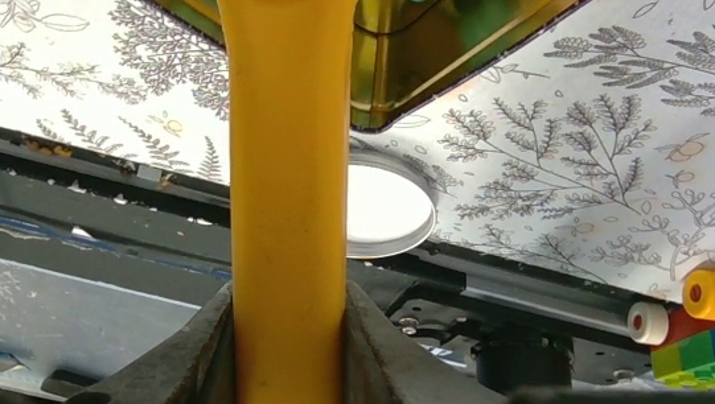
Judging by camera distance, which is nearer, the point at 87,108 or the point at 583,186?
the point at 87,108

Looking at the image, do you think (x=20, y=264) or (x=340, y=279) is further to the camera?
(x=20, y=264)

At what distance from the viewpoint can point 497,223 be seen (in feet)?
1.053

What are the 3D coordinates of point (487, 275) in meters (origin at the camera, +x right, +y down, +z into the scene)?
(0.084, 0.049, 0.388)

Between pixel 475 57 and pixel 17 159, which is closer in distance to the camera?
pixel 475 57

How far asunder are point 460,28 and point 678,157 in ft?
0.488

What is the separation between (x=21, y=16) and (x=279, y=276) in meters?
0.200

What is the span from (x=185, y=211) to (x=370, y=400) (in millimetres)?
278

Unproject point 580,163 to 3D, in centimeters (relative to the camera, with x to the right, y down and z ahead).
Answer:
(10.2, -1.8, 27.7)

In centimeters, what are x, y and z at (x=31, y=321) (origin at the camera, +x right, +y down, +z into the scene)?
(-30.6, 11.2, 50.1)

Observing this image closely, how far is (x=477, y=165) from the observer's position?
284mm

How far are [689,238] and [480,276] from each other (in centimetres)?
12.1

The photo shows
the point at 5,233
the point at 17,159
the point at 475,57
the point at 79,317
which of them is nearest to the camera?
the point at 475,57

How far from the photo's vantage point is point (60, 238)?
0.364 m

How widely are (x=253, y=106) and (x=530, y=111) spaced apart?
0.192 metres

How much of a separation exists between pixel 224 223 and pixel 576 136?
199 millimetres

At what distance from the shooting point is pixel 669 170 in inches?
10.92

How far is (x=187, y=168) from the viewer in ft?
0.987

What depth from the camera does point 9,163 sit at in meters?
0.317

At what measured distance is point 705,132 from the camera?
25.6 centimetres

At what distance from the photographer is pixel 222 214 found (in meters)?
0.345

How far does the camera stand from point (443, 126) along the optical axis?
10.34 inches

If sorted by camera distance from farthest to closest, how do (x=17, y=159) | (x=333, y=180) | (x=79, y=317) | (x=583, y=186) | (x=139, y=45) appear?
(x=79, y=317) → (x=17, y=159) → (x=583, y=186) → (x=139, y=45) → (x=333, y=180)
